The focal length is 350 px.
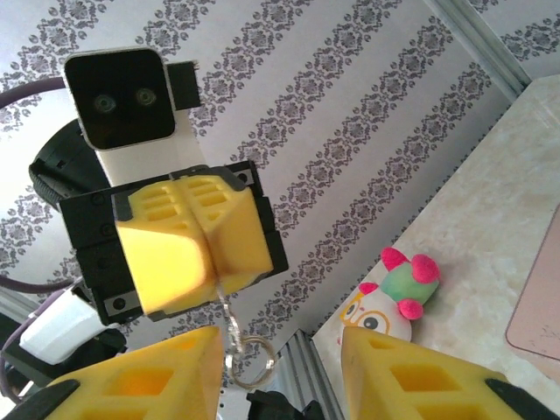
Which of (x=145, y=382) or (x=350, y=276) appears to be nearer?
(x=145, y=382)

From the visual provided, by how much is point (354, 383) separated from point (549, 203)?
537 mm

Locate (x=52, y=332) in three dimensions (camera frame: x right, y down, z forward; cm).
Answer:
(-24.8, 12.9, 37.0)

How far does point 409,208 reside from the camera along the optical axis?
0.784 metres

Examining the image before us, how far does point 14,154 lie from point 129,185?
632 mm

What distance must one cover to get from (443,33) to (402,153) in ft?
0.846

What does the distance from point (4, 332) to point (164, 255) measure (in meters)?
0.813

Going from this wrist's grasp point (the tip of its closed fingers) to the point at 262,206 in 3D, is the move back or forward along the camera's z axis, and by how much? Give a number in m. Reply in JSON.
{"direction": "forward", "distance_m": 0.103}

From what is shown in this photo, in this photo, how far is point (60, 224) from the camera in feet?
2.218

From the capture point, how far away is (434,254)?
600 millimetres

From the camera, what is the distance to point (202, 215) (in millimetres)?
118

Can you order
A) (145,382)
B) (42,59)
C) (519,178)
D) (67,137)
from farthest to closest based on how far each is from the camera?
(42,59) > (519,178) > (67,137) > (145,382)

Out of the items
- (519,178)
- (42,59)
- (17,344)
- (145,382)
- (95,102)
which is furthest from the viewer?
(42,59)

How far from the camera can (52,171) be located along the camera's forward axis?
22.2cm

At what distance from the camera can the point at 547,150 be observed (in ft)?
1.773

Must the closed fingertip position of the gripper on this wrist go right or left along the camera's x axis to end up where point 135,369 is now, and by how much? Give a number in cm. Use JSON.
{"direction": "left", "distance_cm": 3.0}

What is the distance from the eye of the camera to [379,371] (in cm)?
6.7

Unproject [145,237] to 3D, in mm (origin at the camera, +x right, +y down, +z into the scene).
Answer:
(-43, 8, 110)

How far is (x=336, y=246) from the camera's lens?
0.780 meters

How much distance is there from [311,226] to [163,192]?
0.628 m

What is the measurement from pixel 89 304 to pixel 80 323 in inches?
1.81

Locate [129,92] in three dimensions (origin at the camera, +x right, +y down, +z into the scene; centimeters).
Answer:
(-7.1, -5.7, 16.1)

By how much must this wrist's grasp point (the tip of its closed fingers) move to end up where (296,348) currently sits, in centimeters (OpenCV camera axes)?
(3.5, 26.5, 67.0)

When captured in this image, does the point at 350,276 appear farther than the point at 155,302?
Yes

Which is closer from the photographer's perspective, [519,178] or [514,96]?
[519,178]

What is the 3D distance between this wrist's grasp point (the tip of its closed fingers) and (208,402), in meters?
0.024

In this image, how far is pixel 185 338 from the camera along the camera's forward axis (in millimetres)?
82
